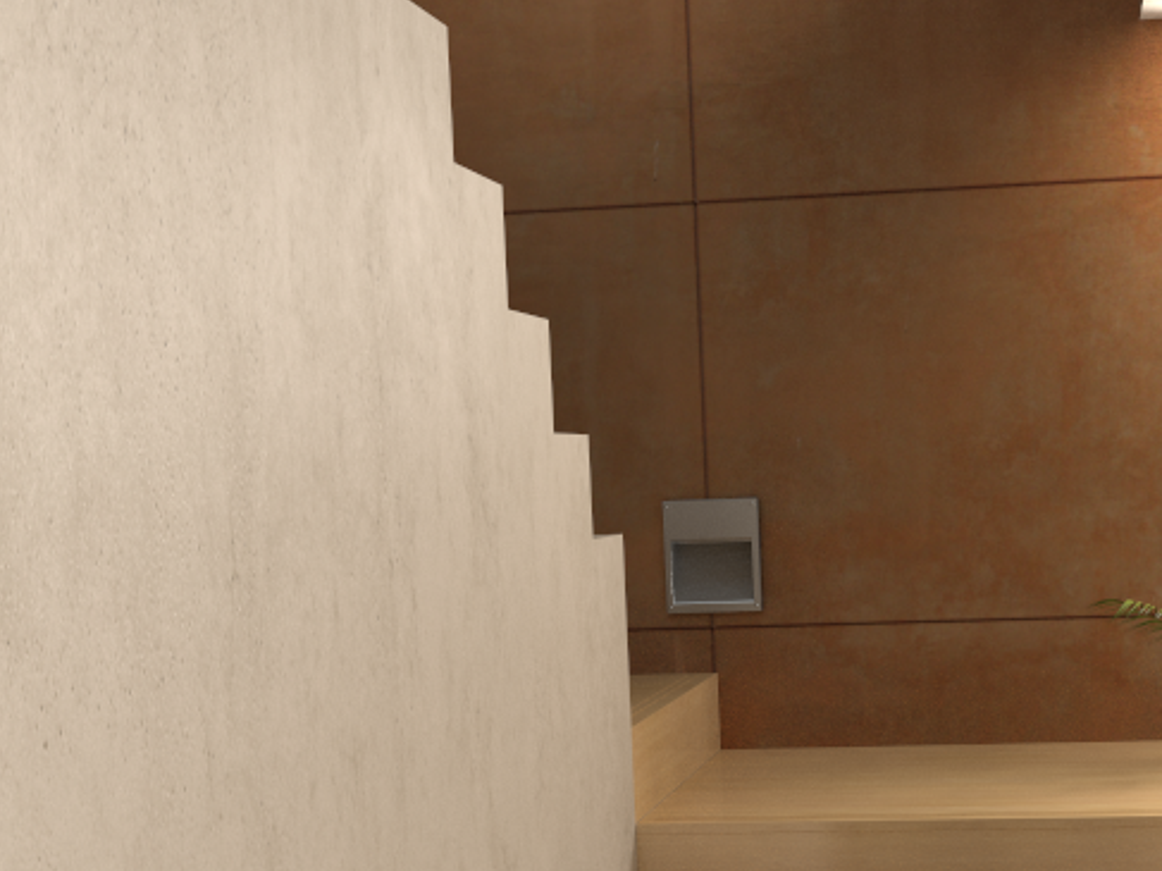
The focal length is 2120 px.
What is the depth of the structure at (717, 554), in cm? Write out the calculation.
Edges: (712, 498), (712, 613)
Actual size ≈ 26.8 cm
Apparent size = 613 − 498 = 115 px
Depth = focal length × actual size ÷ apparent size = 2120 × 26.8 ÷ 115 = 494.1 cm
